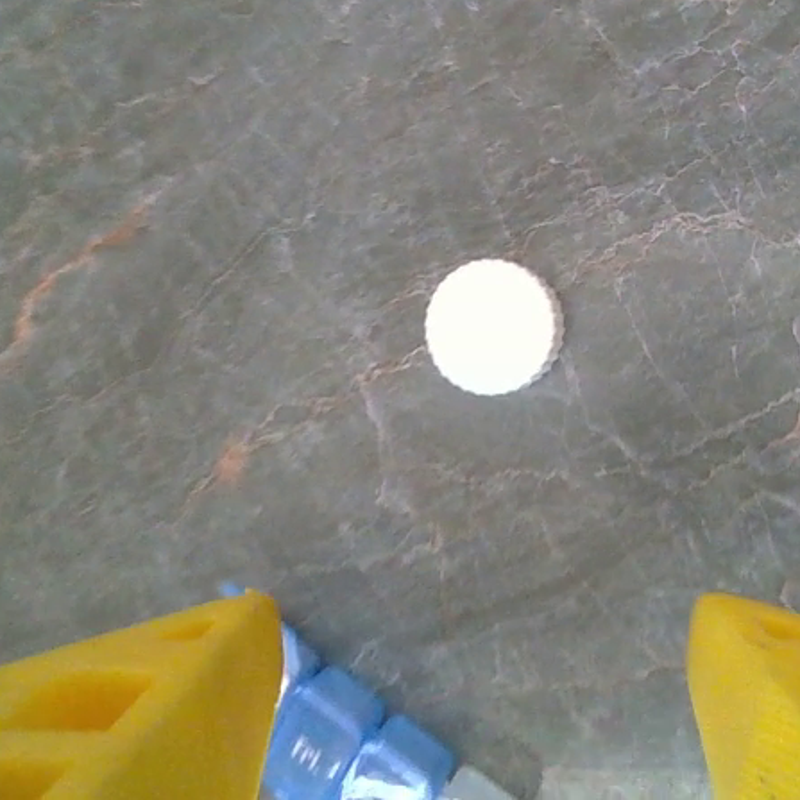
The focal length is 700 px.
true width of the white cap @ column 493, row 312 ... 4 cm.
sensor-to-white cap @ column 493, row 312 distance ... 21 cm.
